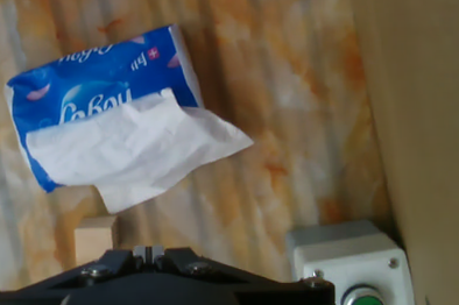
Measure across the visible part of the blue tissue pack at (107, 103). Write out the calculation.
True size ≈ 14.1 cm
Endpoints: (19, 138), (193, 70)
Apparent size = √((193 - 19)² + (138 - 70)²) = 187 px
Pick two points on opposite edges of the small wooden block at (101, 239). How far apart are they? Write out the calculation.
True size ≈ 3.4 cm
Endpoints: (74, 242), (117, 238)
Apparent size = √((117 - 74)² + (242 - 238)²) = 43 px
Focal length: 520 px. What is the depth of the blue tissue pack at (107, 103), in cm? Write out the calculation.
Depth = focal length × true size / apparent size = 520 × 14.1 / 187 = 39.2 cm
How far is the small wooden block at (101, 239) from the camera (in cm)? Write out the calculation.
Depth = focal length × true size / apparent size = 520 × 3.4 / 43 = 41.1 cm
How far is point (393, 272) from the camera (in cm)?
36.7
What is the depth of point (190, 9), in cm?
42.8
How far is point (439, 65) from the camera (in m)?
0.20
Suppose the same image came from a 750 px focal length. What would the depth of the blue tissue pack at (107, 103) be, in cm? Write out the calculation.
Depth = focal length × true size / apparent size = 750 × 14.1 / 187 = 56.6 cm
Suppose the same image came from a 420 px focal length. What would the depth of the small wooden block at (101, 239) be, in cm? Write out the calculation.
Depth = focal length × true size / apparent size = 420 × 3.4 / 43 = 33.2 cm
